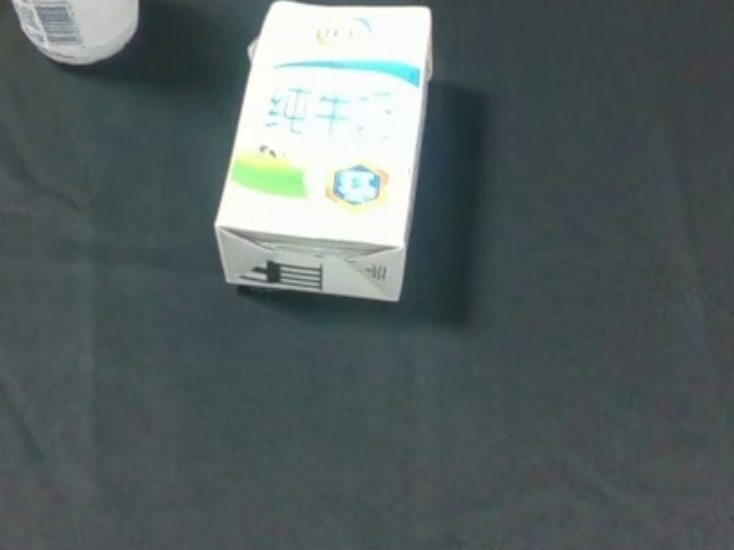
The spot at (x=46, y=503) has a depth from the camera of 358mm.
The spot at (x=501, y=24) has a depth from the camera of 469mm.
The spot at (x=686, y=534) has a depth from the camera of 351mm.
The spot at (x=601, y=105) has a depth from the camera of 443mm.
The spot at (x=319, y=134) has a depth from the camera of 389mm.
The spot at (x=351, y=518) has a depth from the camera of 355mm.
